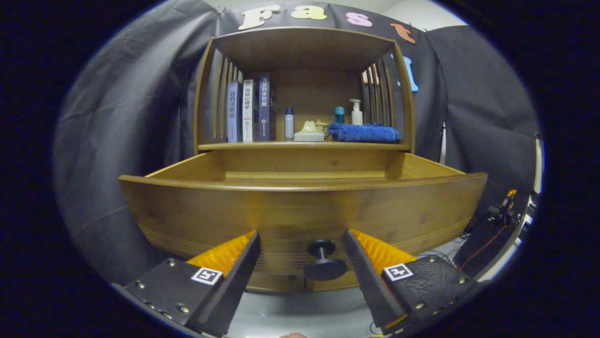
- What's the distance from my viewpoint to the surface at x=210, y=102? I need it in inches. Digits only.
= 26.0
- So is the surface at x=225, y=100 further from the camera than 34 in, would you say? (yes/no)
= No
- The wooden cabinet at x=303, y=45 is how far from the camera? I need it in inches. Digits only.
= 16.2
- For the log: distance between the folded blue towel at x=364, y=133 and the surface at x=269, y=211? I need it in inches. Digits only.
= 14.2
